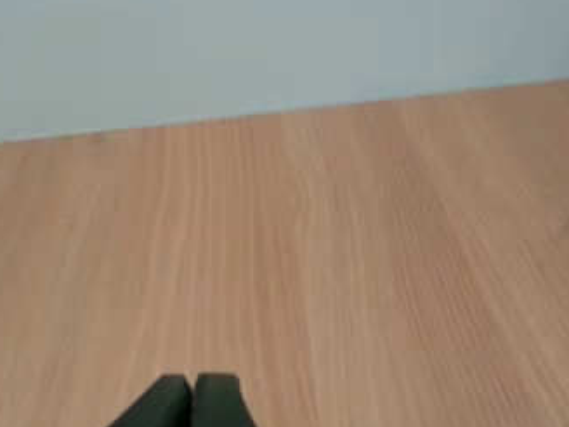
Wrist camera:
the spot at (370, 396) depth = 27.1 cm.
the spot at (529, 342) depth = 28.8 cm.
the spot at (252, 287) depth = 33.3 cm.
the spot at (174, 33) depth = 45.0 cm.
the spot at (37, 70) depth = 45.7 cm.
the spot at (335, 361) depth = 28.7 cm.
